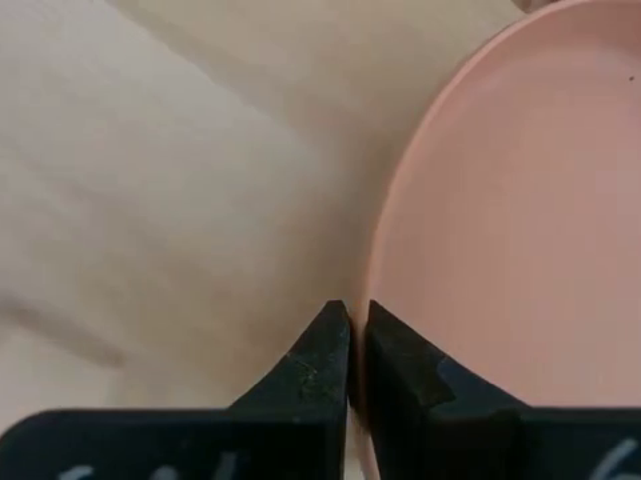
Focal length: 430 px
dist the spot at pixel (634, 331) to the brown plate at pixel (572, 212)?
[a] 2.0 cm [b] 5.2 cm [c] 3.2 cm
[b]
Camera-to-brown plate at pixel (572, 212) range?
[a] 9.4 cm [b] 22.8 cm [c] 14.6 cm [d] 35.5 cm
[c]
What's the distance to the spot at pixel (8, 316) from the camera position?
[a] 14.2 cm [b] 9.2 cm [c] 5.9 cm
[a]
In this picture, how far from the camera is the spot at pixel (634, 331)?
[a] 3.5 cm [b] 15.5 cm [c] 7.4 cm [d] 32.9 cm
[b]
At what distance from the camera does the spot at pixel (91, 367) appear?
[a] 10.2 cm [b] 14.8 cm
[b]
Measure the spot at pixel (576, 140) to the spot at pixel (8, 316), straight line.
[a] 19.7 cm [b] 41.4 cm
[a]
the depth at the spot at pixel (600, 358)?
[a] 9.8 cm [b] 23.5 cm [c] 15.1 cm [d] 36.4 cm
[c]
